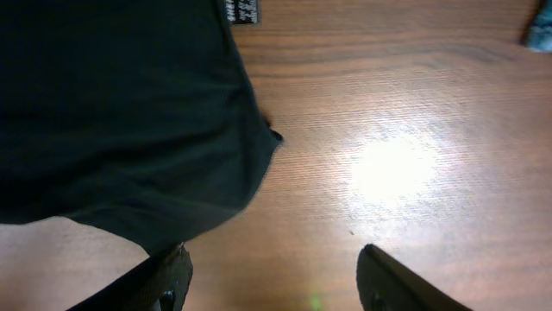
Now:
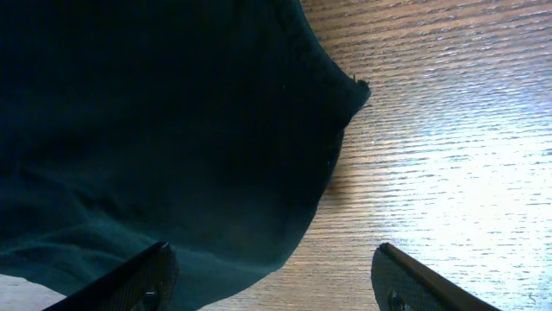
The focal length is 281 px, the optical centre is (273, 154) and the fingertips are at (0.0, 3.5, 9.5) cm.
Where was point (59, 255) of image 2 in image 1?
[117, 212]
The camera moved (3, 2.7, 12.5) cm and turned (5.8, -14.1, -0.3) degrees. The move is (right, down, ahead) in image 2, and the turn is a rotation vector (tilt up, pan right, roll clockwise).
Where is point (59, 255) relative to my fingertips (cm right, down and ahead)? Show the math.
Match in image 1: (117, 212)
Lens distortion: small
With the camera's turn undone = (117, 212) rotated by (-5.8, 14.1, 0.3) degrees = (195, 235)
Disparity in x = 195 - 59 = 136 px
Pixels from centre = 195 - 273 = -78 px
Depth = (focal length * move right - pixels from centre * move ahead) / disparity = (281 * 3 - (-78) * 12.5) / 136 = (843 - (-975)) / 136 = 1818 / 136 = 13.4 cm
Right of the camera = (x - centre x) * depth / focal length = (59 - 273) * 13.4 / 281 = -10.2 cm
Down from the camera = (y - centre y) * depth / focal length = (255 - 154) * 13.4 / 281 = 4.8 cm
From the fingertips = (right, down, depth) - fingertips = (-10.2, 4.8, 13.4) - (0.0, 3.5, 9.5) = (-10.2, 1.3, 3.9) cm
Would closing now pinch that exact spot? no
